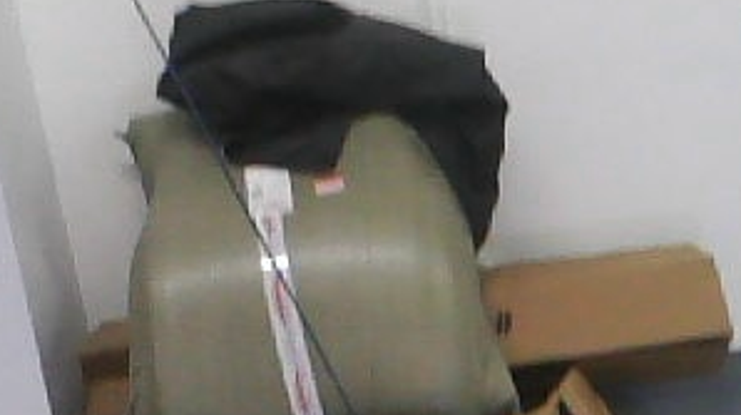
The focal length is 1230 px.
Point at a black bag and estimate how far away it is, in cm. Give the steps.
Location: (339, 85)
Endpoints: (315, 173), (369, 16)
Span in pixels = √((369 − 315)² + (173 − 16)²) = 166 px
Physical span ≈ 29.2 cm
Distance from the camera = focal length × physical span ÷ span in pixels = 1230 × 29.2 ÷ 166 = 216.4 cm
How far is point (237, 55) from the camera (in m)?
2.103
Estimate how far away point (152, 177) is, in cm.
217.6
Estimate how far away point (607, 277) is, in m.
2.251
